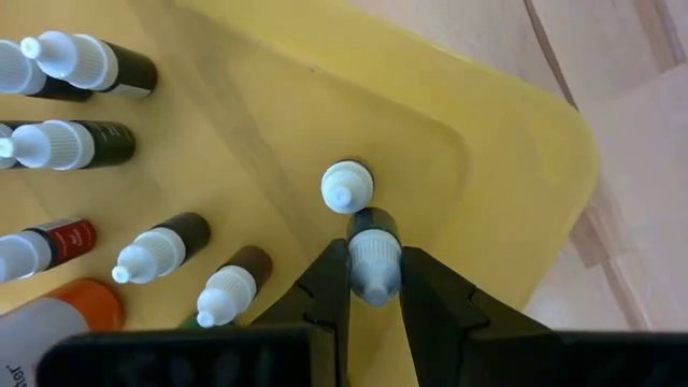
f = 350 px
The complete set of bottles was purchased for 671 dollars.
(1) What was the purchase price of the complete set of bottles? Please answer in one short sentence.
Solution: The complete set of bottles cost 671 dollars.
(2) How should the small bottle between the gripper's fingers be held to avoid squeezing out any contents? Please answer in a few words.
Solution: Gently, upright, with light pressure.
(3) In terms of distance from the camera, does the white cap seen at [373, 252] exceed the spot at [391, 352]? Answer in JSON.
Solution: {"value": false}
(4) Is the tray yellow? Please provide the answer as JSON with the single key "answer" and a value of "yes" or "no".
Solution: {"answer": "yes"}
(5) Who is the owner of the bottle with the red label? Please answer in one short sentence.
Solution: The photo does not show who owns that bottle.
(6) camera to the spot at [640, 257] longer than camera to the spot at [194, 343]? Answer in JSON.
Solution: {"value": true}
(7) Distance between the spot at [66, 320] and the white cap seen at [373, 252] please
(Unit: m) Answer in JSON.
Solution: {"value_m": 0.132}
